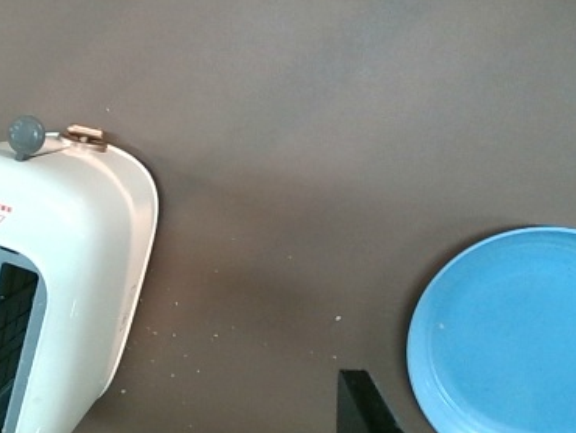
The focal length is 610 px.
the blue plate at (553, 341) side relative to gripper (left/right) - Right
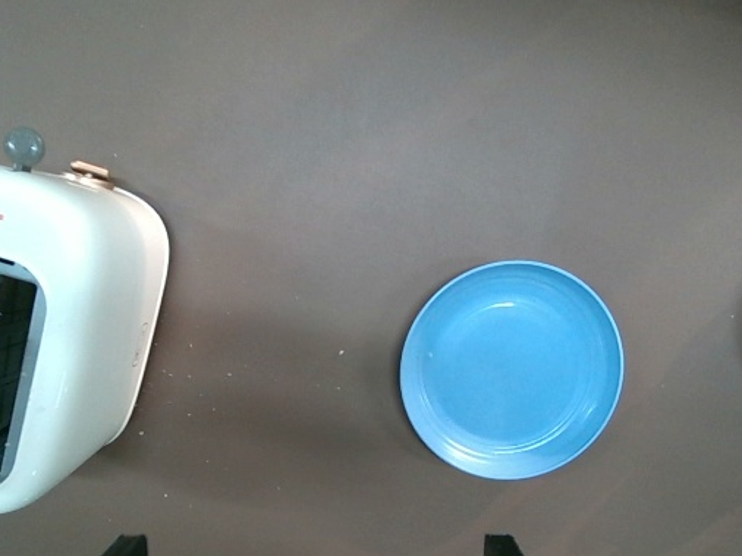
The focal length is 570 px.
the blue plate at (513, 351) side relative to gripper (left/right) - Right
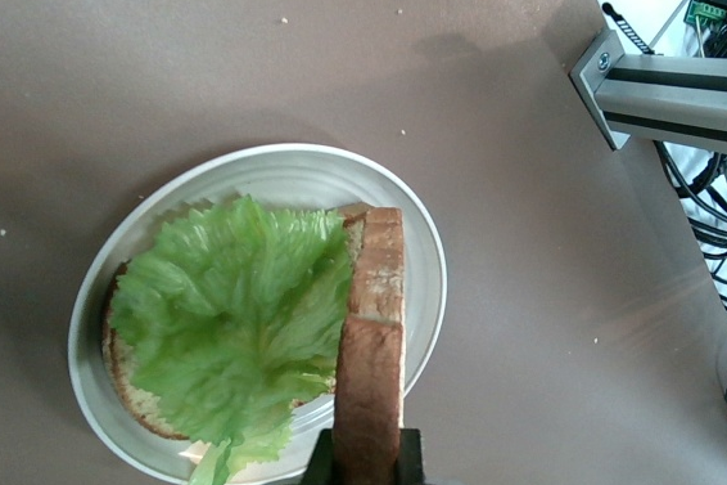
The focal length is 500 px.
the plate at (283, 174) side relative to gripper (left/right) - Left
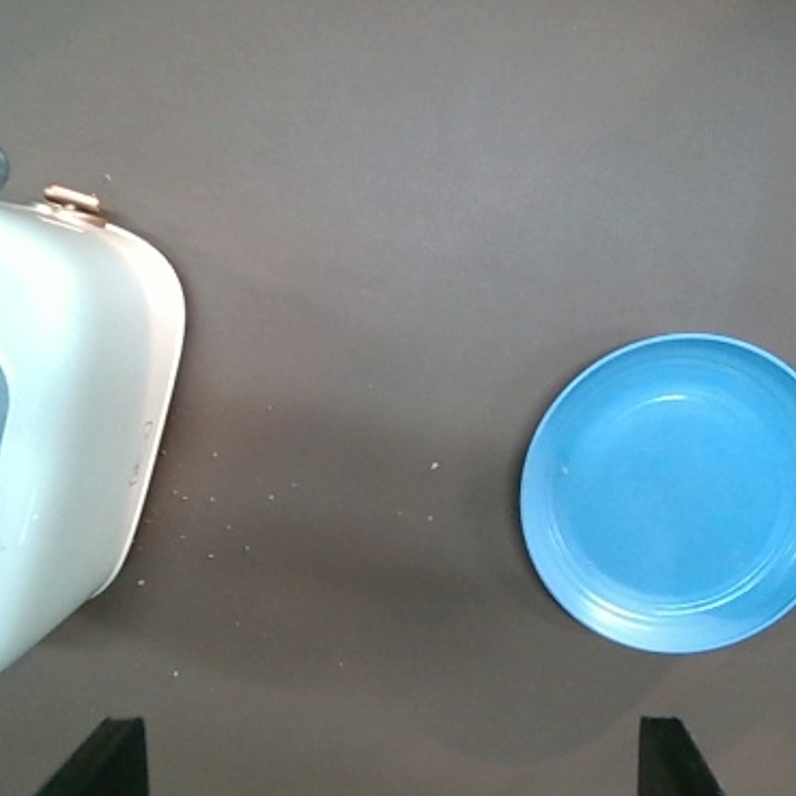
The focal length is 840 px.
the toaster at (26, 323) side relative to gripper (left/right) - Left
